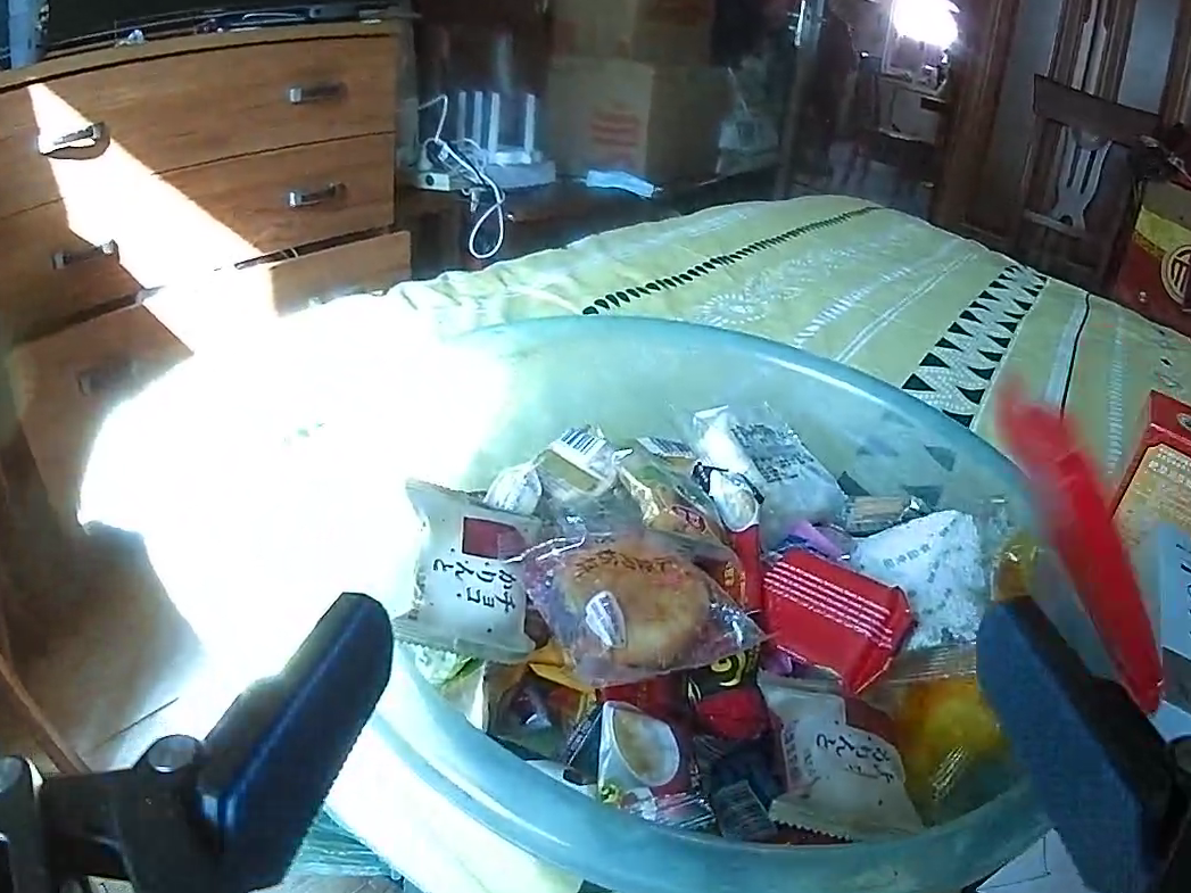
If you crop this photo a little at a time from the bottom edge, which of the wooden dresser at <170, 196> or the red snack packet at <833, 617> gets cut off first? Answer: the red snack packet
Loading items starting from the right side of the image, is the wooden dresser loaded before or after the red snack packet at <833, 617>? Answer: after
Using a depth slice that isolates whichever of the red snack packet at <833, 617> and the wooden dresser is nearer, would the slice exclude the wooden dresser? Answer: yes
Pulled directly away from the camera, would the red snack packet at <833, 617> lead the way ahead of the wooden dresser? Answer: no
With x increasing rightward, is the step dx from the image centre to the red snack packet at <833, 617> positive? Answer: yes
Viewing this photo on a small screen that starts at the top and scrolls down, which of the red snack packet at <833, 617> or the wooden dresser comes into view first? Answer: the wooden dresser
